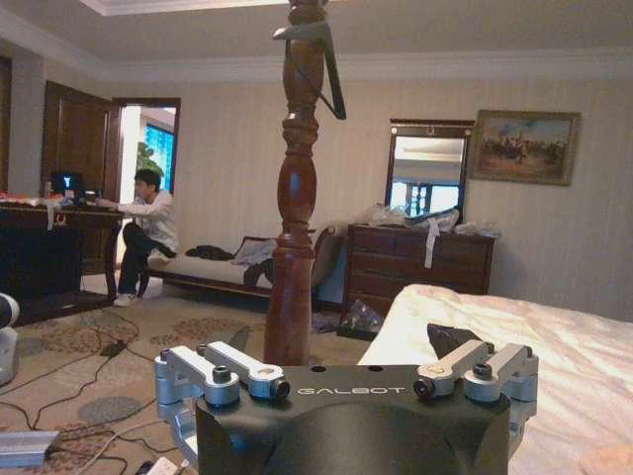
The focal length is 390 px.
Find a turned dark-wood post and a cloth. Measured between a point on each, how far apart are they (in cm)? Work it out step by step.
Turned dark-wood post: pixel (287, 340), depth ≈ 79.4 cm
Cloth: pixel (154, 217), depth ≈ 349.4 cm
Difference in the image plane ≈ 147.3 cm
Depth difference = 349.4 - 79.4 = 270.0 cm
Total distance = √(difference in the image plane² + depth difference²) = √(147.3² + 270.0²) = 307.6 cm
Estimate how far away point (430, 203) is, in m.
3.65
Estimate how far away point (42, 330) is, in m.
2.55
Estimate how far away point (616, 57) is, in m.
3.23
